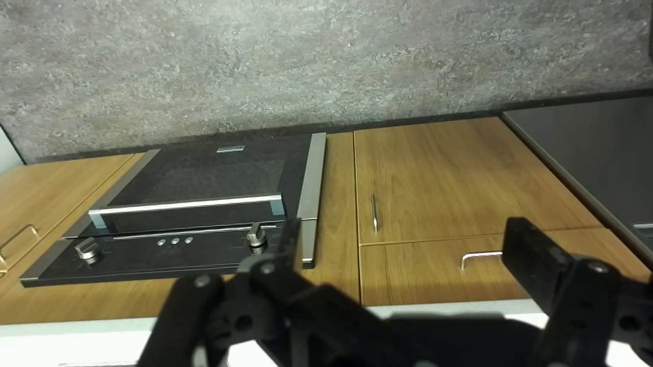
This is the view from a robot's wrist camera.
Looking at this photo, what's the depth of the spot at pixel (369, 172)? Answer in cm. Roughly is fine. approximately 99 cm
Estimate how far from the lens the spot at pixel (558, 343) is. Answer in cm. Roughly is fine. approximately 8 cm
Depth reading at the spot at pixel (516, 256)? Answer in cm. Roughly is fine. approximately 15 cm
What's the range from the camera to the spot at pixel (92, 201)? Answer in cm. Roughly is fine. approximately 107 cm
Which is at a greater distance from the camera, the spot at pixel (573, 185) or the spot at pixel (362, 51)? the spot at pixel (362, 51)
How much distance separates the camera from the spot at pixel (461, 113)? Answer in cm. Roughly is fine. approximately 131 cm
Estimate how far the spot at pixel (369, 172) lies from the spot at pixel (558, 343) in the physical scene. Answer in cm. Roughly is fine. approximately 92 cm
